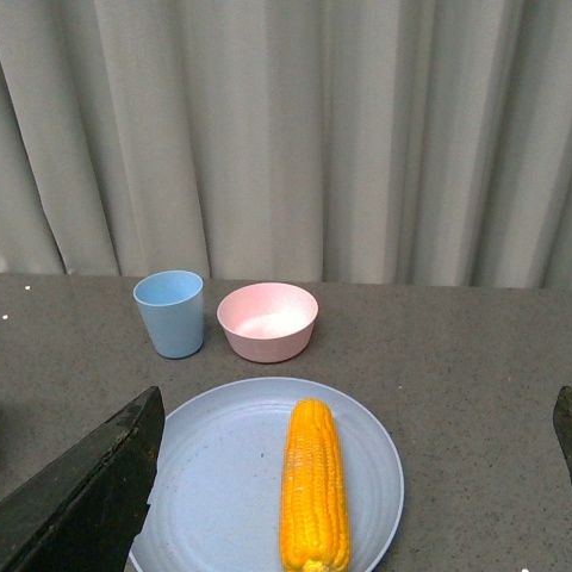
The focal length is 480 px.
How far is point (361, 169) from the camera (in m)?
0.634
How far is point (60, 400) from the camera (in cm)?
49.8
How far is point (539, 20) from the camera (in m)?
0.550
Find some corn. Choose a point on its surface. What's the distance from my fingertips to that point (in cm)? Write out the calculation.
Where the fingertips would meet: at (347, 398), depth ≈ 10.0 cm
Corn: at (312, 482), depth ≈ 35.3 cm
Forward = object depth - fingertip depth = 35.3 - 10.0 = 25.3 cm
Right of the fingertips ≈ -0.6 cm
Down from the fingertips ≈ 11.9 cm
Total distance = sqrt(forward^2 + right^2 + down^2) = sqrt(25.3^2 + (-0.6)^2 + 11.9^2) = 28.0 cm
